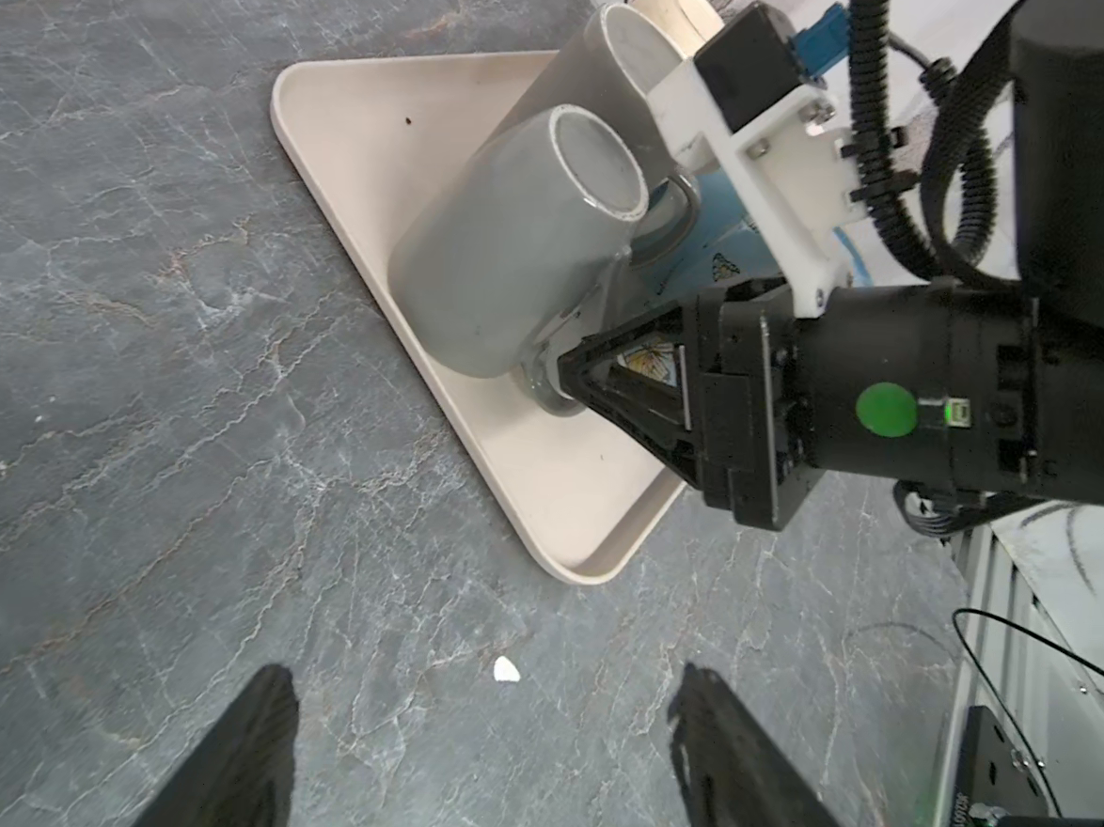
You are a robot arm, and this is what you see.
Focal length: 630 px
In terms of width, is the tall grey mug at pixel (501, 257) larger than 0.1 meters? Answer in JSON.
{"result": false}
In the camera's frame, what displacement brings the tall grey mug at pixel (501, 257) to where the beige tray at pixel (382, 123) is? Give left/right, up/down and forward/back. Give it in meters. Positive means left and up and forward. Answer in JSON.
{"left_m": 0.063, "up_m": 0.077, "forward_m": 0.085}
